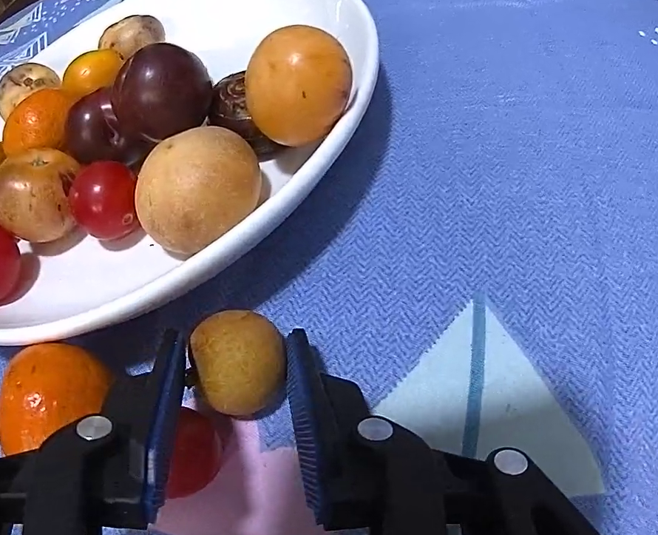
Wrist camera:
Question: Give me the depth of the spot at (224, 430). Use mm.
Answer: 128 millimetres

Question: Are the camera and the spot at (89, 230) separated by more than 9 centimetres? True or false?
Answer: true

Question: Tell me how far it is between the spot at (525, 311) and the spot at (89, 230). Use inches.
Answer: 6.0 inches

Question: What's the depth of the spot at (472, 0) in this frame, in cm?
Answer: 22.7 centimetres

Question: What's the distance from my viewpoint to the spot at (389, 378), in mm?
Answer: 129 millimetres

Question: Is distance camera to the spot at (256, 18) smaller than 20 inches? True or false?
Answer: true

